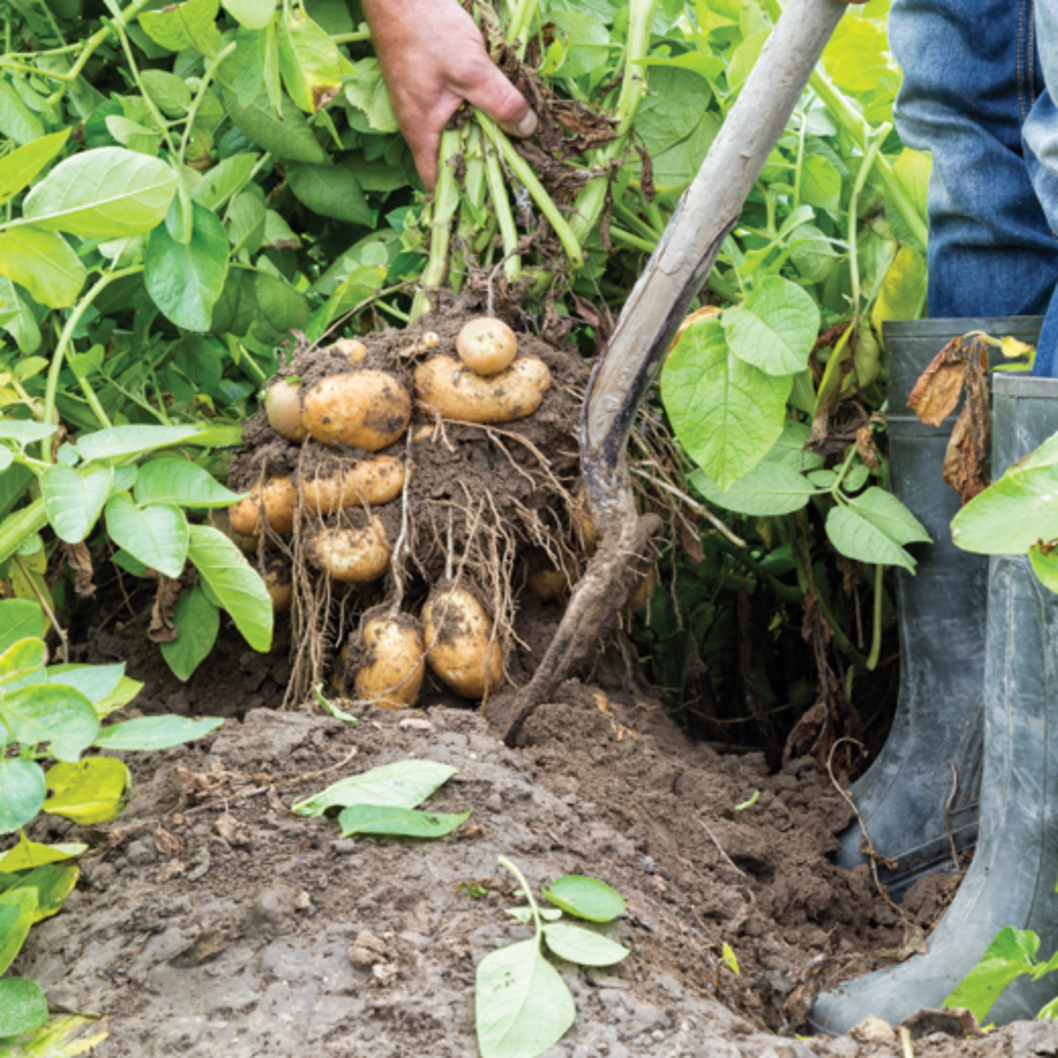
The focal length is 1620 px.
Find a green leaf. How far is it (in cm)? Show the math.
Position in the image: (721, 403)
Opposite edges: (688, 328), (749, 471)
Size in pixels = sqrt((749 - 688)^2 + (471 - 328)^2) = 155 px
Physical size ≈ 9.2 cm
Depth = focal length * physical size / size in pixels = 1620 * 9.2 / 155 = 96.2 cm
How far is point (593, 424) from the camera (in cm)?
100.2
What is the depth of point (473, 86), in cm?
104.8
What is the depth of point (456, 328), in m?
1.028
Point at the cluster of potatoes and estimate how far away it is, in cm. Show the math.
Position in the image: (379, 485)
Opposite edges: (391, 704), (428, 338)
Size in pixels = sqrt((428 - 391)^2 + (704 - 338)^2) = 368 px
Physical size ≈ 22.8 cm
Depth = focal length * physical size / size in pixels = 1620 * 22.8 / 368 = 100.4 cm
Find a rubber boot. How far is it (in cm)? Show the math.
Position in the image: (930, 639)
Opposite edges: (902, 896), (943, 322)
Size in pixels = sqrt((943 - 902)^2 + (896 - 322)^2) = 575 px
Physical size ≈ 36.1 cm
Depth = focal length * physical size / size in pixels = 1620 * 36.1 / 575 = 101.7 cm
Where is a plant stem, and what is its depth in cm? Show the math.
Position in the image: (440, 220)
Opposite edges: (418, 318), (454, 129)
Size in pixels = sqrt((454 - 418)^2 + (318 - 129)^2) = 192 px
Physical size ≈ 12.8 cm
Depth = focal length * physical size / size in pixels = 1620 * 12.8 / 192 = 108.0 cm
